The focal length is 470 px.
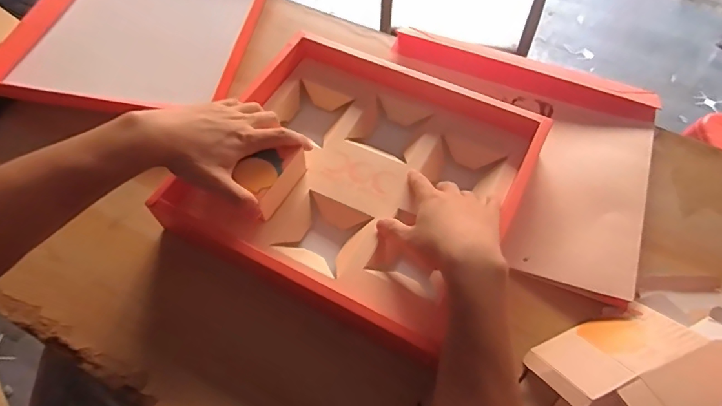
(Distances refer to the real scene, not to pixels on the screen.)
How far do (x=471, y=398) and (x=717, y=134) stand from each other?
97.9 cm

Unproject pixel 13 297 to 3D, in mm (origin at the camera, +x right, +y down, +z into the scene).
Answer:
(-381, 104, 513)

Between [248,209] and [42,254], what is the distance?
0.267 m

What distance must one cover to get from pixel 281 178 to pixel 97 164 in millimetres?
197

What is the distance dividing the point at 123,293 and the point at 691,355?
570mm

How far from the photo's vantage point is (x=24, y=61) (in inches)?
27.46

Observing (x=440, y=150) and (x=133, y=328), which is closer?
(x=133, y=328)

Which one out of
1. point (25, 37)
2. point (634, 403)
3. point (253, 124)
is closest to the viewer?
point (634, 403)

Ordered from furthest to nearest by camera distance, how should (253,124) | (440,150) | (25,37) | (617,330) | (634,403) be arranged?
(25,37), (440,150), (253,124), (617,330), (634,403)

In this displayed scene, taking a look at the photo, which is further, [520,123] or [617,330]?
[520,123]

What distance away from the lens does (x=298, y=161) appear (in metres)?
0.569

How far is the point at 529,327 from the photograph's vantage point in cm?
50.1

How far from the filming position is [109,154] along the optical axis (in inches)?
17.19

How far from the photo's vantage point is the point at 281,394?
45.0 centimetres

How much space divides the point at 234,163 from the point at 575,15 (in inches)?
77.59

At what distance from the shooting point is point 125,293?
52.5 cm

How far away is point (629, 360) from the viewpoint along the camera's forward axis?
426 millimetres

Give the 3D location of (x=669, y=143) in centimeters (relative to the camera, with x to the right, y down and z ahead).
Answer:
(40.4, -7.7, 61.3)

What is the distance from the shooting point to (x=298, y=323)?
0.473 metres

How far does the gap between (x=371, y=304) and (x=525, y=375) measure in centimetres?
16.4

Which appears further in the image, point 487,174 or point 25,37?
point 25,37

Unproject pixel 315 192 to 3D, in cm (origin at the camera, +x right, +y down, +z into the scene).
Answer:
(-5.4, -1.2, 55.7)

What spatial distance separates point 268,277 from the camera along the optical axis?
0.491m
